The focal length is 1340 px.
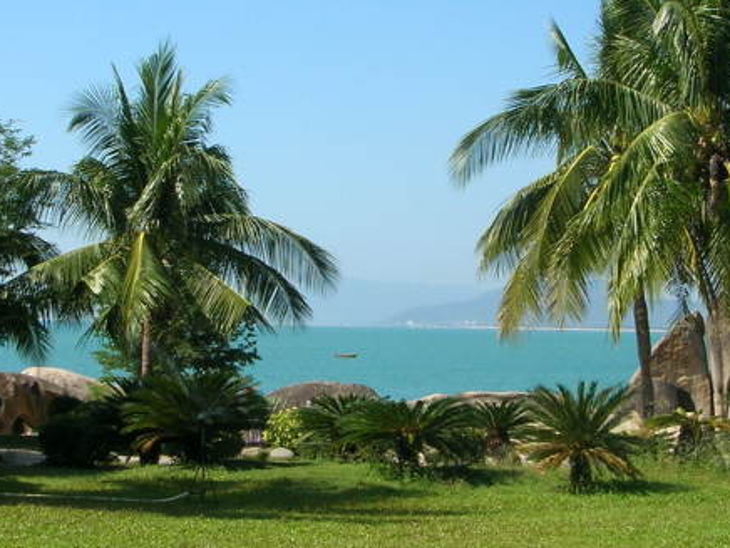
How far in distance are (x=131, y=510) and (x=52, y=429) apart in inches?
286

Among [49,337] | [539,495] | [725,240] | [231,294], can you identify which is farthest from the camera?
[49,337]

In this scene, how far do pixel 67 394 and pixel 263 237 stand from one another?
1142 centimetres

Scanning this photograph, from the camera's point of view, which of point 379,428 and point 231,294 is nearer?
point 379,428

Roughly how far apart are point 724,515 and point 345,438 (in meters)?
6.17

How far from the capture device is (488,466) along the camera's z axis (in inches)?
704

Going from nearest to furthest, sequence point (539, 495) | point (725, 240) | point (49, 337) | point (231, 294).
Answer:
point (539, 495) → point (725, 240) → point (231, 294) → point (49, 337)

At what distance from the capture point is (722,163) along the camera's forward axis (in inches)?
782

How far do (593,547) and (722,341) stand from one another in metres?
9.37

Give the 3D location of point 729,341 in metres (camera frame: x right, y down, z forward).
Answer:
(5.48, 1.00, 19.98)

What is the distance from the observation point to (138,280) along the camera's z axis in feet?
79.6

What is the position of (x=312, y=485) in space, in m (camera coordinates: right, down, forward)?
(-0.66, 2.68, 17.23)

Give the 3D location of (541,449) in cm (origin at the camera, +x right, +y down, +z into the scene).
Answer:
(217, 215, 1642)

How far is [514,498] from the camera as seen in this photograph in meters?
15.3

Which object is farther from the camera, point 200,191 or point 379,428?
point 200,191

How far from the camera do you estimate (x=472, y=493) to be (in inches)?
627

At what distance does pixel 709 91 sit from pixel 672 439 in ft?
17.2

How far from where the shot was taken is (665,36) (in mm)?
19824

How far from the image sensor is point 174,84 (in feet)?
88.2

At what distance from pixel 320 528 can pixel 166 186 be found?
559 inches

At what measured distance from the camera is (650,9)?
2157 centimetres

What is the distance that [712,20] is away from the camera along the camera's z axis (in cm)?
1966
